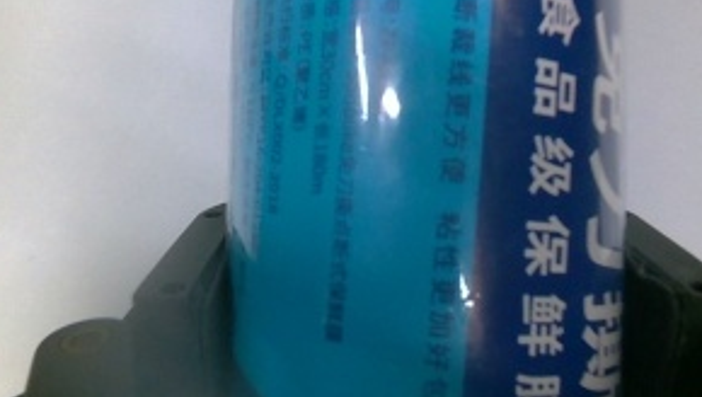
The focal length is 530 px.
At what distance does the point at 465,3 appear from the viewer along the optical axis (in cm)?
6.4

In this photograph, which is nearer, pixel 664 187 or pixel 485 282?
pixel 485 282

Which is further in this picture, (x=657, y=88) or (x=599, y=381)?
(x=657, y=88)

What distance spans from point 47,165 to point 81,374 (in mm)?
139

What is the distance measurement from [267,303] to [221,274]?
0.012 meters

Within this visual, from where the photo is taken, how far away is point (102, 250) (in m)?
0.179

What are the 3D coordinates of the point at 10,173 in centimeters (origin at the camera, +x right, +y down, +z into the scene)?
(-11.5, -0.9, 17.8)

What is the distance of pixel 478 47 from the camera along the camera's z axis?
2.50 inches

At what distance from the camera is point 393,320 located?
0.064 meters

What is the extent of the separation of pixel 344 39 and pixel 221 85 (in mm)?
110

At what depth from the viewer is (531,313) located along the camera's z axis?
0.212 ft

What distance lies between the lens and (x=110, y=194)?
17.6cm

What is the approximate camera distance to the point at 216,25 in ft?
0.541

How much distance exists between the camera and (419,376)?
6.3 centimetres

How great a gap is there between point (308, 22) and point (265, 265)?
0.032m

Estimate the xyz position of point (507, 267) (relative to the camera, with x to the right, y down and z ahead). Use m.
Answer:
(0.019, 0.008, 0.063)

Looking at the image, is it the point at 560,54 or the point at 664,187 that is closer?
the point at 560,54
